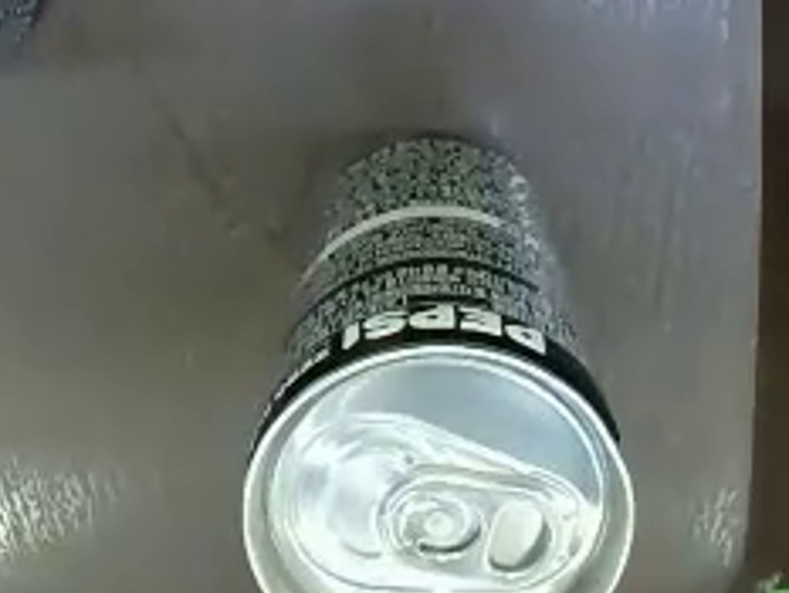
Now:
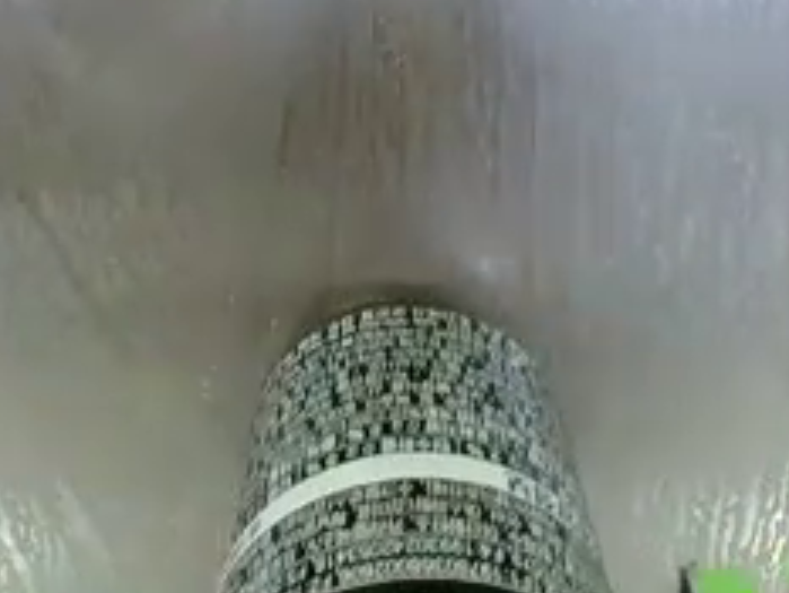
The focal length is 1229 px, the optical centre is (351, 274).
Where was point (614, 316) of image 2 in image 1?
[596, 158]
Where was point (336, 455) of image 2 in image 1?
[376, 212]
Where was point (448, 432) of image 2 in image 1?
[458, 197]
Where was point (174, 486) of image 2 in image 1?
[246, 301]
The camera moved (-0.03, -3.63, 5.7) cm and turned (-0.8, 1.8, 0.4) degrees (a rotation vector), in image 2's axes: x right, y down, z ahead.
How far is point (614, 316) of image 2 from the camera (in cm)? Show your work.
Same point in image 1: (596, 158)
Lens distortion: small
Without the rotation = (596, 158) rotated by (0.8, -1.8, -0.4) degrees = (556, 140)
Shift in y = 140 - 316 = -176 px
Pixels from centre = 140 - 274 = -134 px
Depth = (focal length * move down - pixels from centre * move ahead) / shift = (1229 * (-3.63) - (-134) * 5.7) / (-176) = (-4461.27 - (-763.8)) / (-176) = -3697.47 / (-176) = 21.0 cm
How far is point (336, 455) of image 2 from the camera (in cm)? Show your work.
Same point in image 1: (376, 212)
Lens distortion: small
Without the rotation = (376, 212) rotated by (0.8, -1.8, -0.4) degrees = (337, 195)
Shift in y = 195 - 455 = -260 px
Pixels from centre = 195 - 274 = -79 px
Depth = (focal length * move down - pixels from centre * move ahead) / shift = (1229 * (-3.63) - (-79) * 5.7) / (-260) = (-4461.27 - (-450.3)) / (-260) = -4010.97 / (-260) = 15.4 cm
